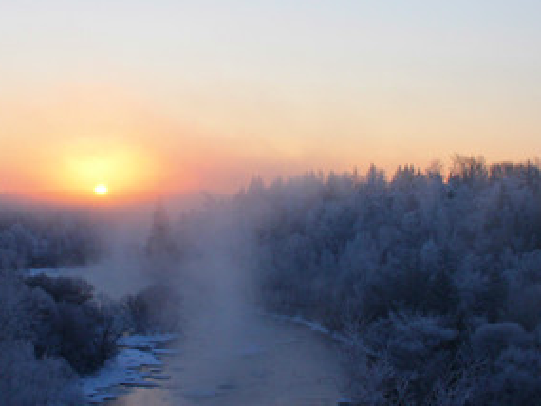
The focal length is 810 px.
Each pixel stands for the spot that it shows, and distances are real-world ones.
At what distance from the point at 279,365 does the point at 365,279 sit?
1141 cm

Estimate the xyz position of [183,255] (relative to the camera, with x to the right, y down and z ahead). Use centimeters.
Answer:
(-871, 520, 7859)

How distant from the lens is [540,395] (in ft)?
90.7

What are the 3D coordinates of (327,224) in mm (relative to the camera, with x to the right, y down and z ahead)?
(4348, 1809, 64505)

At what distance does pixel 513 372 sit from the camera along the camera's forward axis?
28.1 meters

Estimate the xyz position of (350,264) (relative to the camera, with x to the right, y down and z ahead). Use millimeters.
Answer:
(5096, 4117, 53509)

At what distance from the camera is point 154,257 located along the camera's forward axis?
7809cm

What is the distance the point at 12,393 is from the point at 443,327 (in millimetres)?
20786

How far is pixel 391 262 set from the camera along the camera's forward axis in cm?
4564

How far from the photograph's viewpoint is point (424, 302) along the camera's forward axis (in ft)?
125

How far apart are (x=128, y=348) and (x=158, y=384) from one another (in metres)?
8.82

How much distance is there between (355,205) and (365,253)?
13.7 meters

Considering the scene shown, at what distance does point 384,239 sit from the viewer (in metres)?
52.7

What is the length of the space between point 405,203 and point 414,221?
22.9ft

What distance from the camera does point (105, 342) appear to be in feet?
127

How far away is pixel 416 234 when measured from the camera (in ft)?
169

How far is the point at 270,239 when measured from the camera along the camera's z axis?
70452 millimetres

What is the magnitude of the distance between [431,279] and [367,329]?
6420mm
